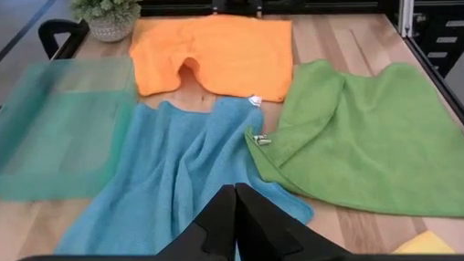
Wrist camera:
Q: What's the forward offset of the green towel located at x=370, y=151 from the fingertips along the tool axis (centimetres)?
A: approximately 31 centimetres
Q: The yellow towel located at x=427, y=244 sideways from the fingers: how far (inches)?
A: right 10 inches
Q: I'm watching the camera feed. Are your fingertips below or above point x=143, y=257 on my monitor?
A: above
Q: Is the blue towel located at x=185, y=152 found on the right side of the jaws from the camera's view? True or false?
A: false
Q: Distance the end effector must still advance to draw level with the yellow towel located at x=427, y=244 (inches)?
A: approximately 7 inches
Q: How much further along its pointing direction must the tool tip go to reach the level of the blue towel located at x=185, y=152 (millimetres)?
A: approximately 298 millimetres
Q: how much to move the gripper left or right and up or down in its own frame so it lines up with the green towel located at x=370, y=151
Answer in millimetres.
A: right 235 millimetres, down 104 millimetres
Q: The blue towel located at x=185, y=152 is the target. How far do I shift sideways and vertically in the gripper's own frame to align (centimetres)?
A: left 4 centimetres, down 10 centimetres
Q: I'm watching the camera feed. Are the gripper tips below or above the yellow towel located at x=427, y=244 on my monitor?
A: above
